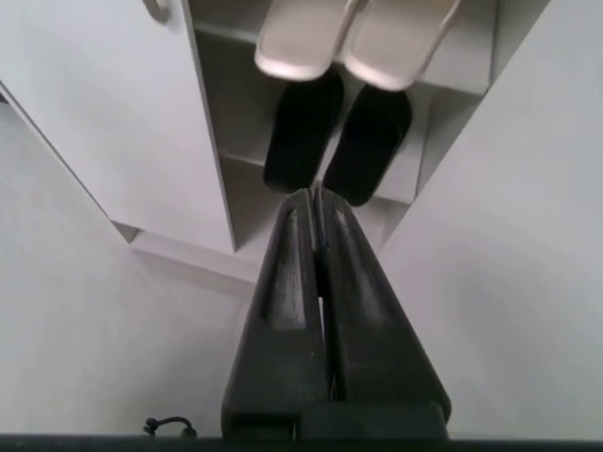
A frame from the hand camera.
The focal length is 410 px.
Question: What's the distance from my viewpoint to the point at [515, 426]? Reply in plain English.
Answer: The point at [515, 426] appears at a camera distance of 860 mm.

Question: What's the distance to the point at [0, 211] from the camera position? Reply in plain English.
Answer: The estimated depth of the point at [0, 211] from the camera is 1020 mm.

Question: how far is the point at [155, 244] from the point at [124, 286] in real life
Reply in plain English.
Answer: The estimated distance from the point at [155, 244] to the point at [124, 286] is 123 mm.

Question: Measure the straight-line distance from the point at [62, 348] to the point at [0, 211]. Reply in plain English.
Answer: In the real scene, the point at [62, 348] and the point at [0, 211] are separated by 403 mm, point to point.

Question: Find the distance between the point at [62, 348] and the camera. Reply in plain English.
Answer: Seen from the camera, the point at [62, 348] lies at a depth of 917 mm.

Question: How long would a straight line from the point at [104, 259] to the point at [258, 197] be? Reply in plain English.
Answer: The segment joining the point at [104, 259] and the point at [258, 197] has a length of 420 mm.

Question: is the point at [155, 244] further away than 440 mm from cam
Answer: Yes.

